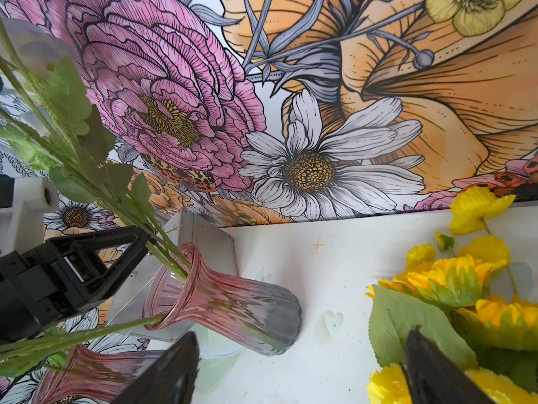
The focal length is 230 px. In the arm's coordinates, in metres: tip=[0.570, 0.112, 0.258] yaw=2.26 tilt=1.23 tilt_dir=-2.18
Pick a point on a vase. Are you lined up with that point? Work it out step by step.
Vase: at (251, 310)
Going straight down, the gripper lands at: (434, 383)
Offset right in the picture ≈ -0.191 m
Offset up in the picture ≈ 0.077 m
Picture right, in the arm's axes = (cos(yaw), sin(yaw)) = (cos(2.26), sin(2.26)) = (-0.636, 0.772)
Picture up, in the arm's axes = (-sin(yaw), cos(yaw)) = (-0.772, -0.636)
Move = offset right · picture right + offset up · picture up = -0.191 · (-0.636, 0.772) + 0.077 · (-0.772, -0.636) = (0.062, -0.196) m
Goal = tip + move = (0.570, 0.112) + (0.062, -0.196) = (0.632, -0.084) m
Length of the move = √(0.062² + (-0.196)²) = 0.206 m
Lined up (within 0.02 m)? 0.206 ≥ 0.02, so no
